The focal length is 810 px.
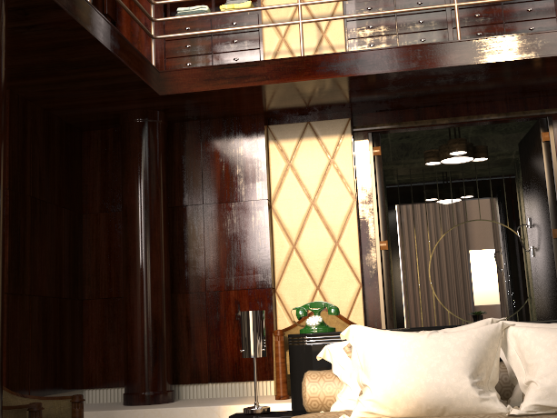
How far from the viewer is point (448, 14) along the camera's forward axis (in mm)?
5708

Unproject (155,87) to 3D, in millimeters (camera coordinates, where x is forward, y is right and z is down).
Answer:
(5065, -770, -763)

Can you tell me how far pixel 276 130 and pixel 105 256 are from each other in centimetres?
150

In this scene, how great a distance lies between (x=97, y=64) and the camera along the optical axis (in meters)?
4.50

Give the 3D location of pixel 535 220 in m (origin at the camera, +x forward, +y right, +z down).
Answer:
(5.92, 1.90, 0.08)

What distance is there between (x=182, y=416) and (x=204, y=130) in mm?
2007

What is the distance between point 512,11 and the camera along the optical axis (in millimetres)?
5619

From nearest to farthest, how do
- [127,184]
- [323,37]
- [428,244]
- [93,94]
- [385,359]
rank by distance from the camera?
1. [385,359]
2. [93,94]
3. [127,184]
4. [323,37]
5. [428,244]

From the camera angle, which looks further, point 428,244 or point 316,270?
point 428,244

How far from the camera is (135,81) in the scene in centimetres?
483

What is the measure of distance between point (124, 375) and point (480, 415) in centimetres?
363

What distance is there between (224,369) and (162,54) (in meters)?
2.36

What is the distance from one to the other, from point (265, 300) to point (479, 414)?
3145 millimetres

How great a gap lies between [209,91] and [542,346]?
10.3ft

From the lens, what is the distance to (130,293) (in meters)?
5.26

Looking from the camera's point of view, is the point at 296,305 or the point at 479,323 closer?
the point at 479,323

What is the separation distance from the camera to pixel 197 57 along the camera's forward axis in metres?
5.98

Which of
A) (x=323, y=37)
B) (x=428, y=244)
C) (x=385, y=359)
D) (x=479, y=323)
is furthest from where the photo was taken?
(x=428, y=244)

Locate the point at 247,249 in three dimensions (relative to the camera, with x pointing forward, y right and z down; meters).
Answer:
(5.54, -0.21, 0.28)

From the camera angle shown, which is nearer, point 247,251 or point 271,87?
point 271,87

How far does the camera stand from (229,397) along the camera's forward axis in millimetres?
5406

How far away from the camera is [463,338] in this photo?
2.52 meters

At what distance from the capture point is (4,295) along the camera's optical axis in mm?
4673
